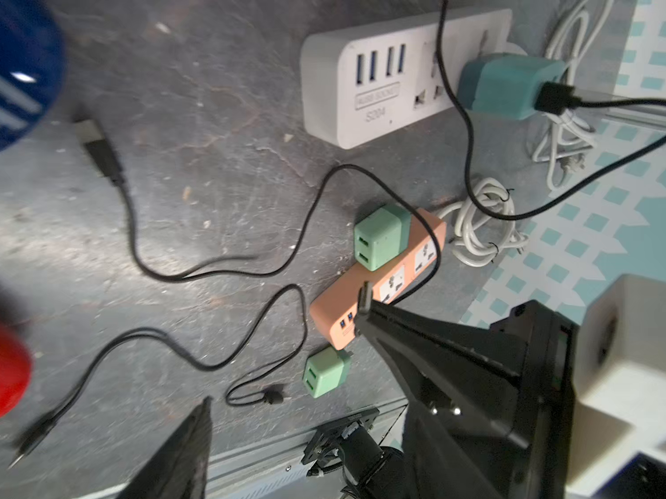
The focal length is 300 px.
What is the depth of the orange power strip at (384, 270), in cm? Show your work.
Real size ≈ 13.8 cm
Edges: (320, 332), (426, 230)
Apparent size = √((426 − 320)² + (332 − 230)²) = 147 px
Distance = focal length × real size ÷ apparent size = 300 × 13.8 ÷ 147 = 28.2 cm
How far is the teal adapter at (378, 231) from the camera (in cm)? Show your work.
Real size ≈ 4.3 cm
Edges: (368, 216), (396, 255)
Apparent size = √((396 − 368)² + (255 − 216)²) = 48 px
Distance = focal length × real size ÷ apparent size = 300 × 4.3 ÷ 48 = 26.9 cm
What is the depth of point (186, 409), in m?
0.24
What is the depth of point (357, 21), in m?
0.17
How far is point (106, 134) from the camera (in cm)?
12.3
